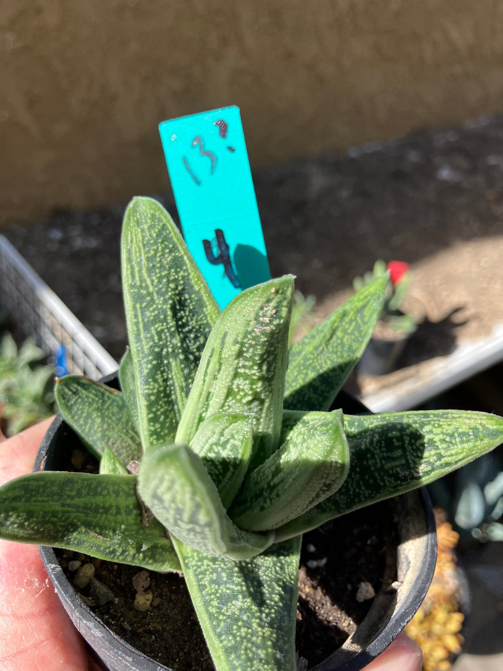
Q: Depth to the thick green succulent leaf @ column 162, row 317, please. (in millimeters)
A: about 144 mm
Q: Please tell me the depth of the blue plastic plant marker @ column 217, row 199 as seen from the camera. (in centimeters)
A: about 16.0 cm
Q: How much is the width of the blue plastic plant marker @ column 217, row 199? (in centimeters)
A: about 1.7 cm
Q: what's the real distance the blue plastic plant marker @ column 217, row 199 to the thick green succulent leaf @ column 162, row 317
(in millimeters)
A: about 33 mm
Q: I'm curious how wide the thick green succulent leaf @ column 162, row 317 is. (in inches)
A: about 0.7 in
